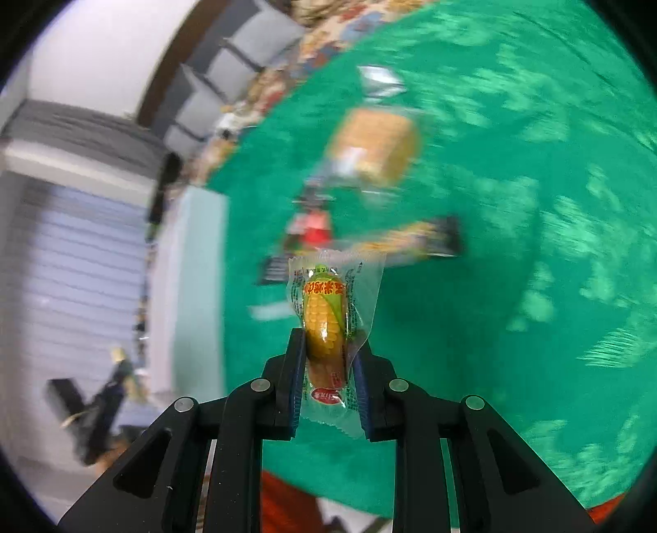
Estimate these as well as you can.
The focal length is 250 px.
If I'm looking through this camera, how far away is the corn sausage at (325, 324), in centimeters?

11 cm

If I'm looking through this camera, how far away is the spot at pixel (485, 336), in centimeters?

15 cm

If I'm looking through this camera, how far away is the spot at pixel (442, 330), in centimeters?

18 cm

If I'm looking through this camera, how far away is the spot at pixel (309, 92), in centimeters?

40 cm

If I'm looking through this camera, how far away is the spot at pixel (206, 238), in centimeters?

49 cm

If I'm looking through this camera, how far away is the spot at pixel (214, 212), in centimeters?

52 cm

